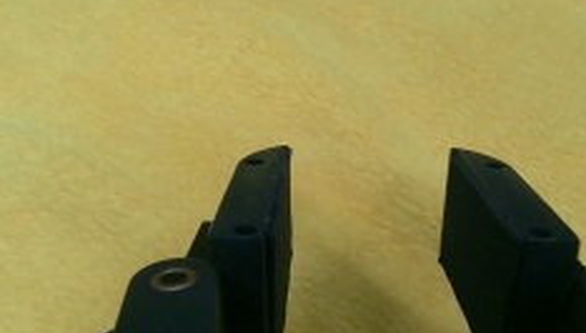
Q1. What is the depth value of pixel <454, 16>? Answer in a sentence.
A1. Relative to the camera, pixel <454, 16> sits at a depth of 17.9 centimeters.

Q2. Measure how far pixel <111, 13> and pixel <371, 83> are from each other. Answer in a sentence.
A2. Taking depth into account, pixel <111, 13> and pixel <371, 83> are 8.4 centimeters apart.

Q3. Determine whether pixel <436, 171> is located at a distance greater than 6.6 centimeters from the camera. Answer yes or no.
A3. yes

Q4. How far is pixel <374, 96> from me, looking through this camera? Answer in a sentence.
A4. The distance between the lens and pixel <374, 96> is 15.7 centimeters.

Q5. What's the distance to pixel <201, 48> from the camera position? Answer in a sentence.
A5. The range from the camera to pixel <201, 48> is 16.6 centimeters.

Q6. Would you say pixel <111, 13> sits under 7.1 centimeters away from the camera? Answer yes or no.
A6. no

